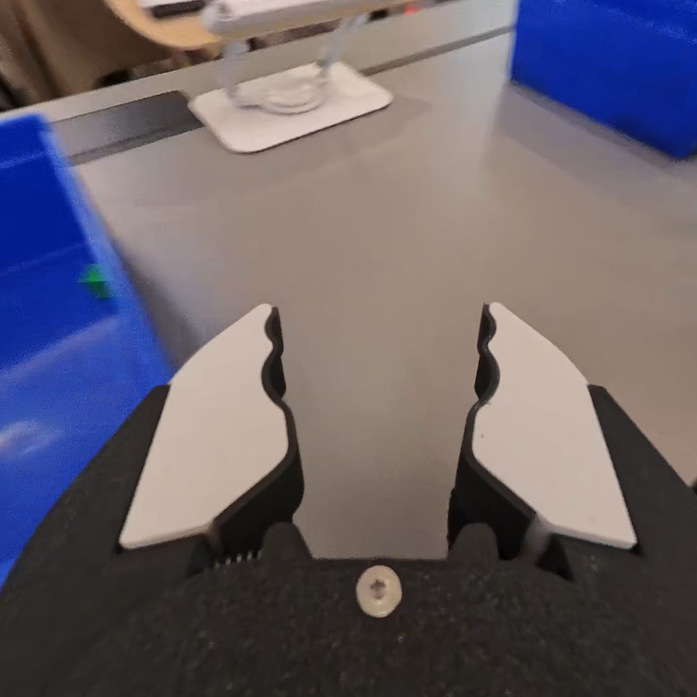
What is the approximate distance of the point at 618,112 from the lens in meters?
0.40

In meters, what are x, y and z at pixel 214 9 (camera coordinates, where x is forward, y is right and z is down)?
(0.301, -0.106, -0.276)

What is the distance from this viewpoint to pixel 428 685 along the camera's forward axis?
42 mm

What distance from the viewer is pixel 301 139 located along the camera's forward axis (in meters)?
0.44

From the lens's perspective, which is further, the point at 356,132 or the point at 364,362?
the point at 356,132

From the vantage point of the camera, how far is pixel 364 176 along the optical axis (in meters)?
0.39

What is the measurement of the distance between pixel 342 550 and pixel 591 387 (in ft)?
0.58

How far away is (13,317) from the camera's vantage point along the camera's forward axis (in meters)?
0.32

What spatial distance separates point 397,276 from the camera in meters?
0.32

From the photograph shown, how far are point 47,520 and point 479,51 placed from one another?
74.4cm

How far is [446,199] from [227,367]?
337mm

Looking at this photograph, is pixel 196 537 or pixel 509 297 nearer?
pixel 196 537

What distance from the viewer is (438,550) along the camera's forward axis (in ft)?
0.68

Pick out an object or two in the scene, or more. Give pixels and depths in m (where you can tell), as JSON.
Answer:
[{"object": "bare grey table", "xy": [421, 224], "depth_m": 0.347}, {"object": "green cube", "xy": [96, 279]}, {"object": "white stand", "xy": [291, 104], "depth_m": 0.465}]

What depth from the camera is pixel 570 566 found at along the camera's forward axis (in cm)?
5.4

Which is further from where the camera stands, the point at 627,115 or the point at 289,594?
the point at 627,115

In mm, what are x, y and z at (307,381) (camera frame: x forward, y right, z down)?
(270, -27, 22)
